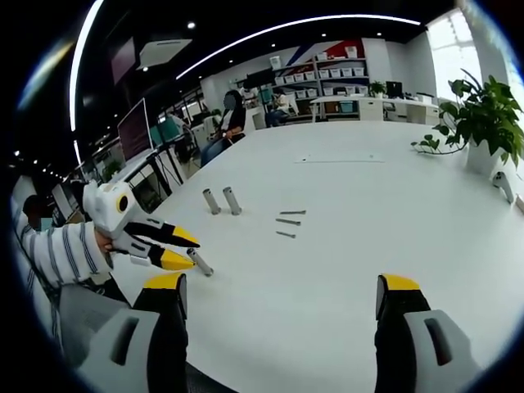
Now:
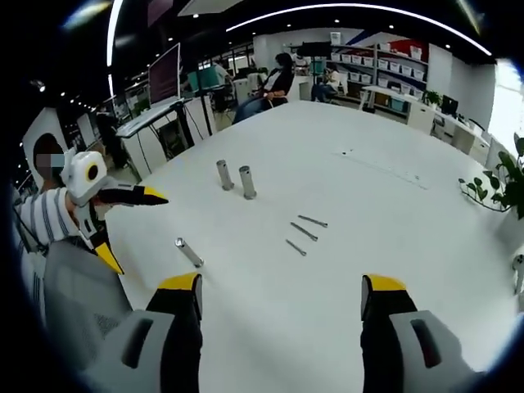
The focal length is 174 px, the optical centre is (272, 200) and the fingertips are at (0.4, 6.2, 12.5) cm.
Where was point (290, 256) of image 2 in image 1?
[282, 242]
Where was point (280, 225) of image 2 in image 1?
[267, 224]
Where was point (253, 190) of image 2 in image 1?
[238, 207]
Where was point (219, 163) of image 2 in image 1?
[204, 192]
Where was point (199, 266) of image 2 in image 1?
[210, 274]
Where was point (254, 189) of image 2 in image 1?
[238, 206]
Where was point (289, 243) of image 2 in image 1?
[279, 233]
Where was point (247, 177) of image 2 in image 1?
[231, 196]
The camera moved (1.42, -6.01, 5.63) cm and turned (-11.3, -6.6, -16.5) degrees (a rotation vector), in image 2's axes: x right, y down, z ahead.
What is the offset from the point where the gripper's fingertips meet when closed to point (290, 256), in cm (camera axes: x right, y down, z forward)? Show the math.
Same point in image 1: (282, 242)
Lens distortion: small
Corrected for the turn = (282, 242) rotated by (11.3, 6.6, 16.5) degrees = (294, 211)
Parallax in y = 211 − 256 = -45 px
Pixels from centre = 211 − 200 = 11 px
Depth = (focal length × move down − pixels from centre × move ahead) / parallax = (174 × (-6.01) − 11 × 5.63) / (-45) = (-1045.74 − 61.93) / (-45) = -1107.67 / (-45) = 24.6 cm
Right of the camera ≈ 2.7 cm
Down from the camera ≈ 8.2 cm
From the fingertips = (right, down, depth) − fingertips = (2.7, 8.2, 24.6) − (0.4, 6.2, 12.5) = (2.3, 2.0, 12.1) cm
Between the fingers? no
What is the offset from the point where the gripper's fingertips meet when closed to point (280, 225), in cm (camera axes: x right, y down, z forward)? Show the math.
Same point in image 1: (267, 224)
Lens distortion: small
Corrected for the turn = (267, 224) rotated by (11.3, 6.6, 16.5) degrees = (285, 190)
Parallax in y = 190 − 225 = -35 px
Pixels from centre = 190 − 200 = -10 px
Depth = (focal length × move down − pixels from centre × move ahead) / parallax = (174 × (-6.01) − (-10) × 5.63) / (-35) = (-1045.74 − (-56.3)) / (-35) = -989.44 / (-35) = 28.3 cm
Right of the camera = (x − centre x) × depth / focal length = (280 − 272) × 28.3 / 174 = 1.3 cm
Down from the camera = (y − centre y) × depth / focal length = (225 − 200) × 28.3 / 174 = 4.1 cm
From the fingertips = (right, down, depth) − fingertips = (1.3, 4.1, 28.3) − (0.4, 6.2, 12.5) = (0.9, -2.1, 15.8) cm
Between the fingers? no
